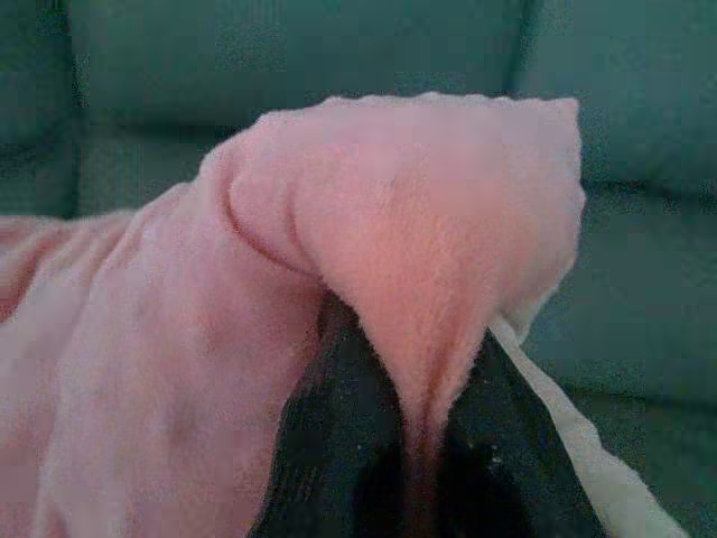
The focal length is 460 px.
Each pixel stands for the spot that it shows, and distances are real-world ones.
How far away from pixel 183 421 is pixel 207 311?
0.02 m

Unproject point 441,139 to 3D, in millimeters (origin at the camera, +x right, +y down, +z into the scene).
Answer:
(14, -21, 76)

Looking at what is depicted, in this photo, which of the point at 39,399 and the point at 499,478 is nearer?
the point at 499,478

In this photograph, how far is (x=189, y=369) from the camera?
0.298 feet

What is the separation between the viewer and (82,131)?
0.61 m

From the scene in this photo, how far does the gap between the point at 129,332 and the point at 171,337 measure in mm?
13

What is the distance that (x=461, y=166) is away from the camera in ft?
0.23

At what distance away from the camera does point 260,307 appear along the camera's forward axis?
0.09 m

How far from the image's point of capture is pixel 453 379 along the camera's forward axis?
62 millimetres

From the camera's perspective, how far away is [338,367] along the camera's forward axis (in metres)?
0.06

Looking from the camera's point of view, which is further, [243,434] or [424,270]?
[243,434]

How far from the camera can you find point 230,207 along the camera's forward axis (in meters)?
0.10

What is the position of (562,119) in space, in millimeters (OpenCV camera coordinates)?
(56, -40, 124)

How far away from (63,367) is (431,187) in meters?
0.10

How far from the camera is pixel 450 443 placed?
6.0 cm

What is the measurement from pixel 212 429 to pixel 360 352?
0.133 feet

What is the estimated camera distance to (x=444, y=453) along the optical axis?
0.06 meters

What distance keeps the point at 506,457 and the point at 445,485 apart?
0.01m

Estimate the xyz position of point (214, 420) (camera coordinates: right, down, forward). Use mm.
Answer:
(-28, 30, 88)

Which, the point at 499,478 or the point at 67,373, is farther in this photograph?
the point at 67,373
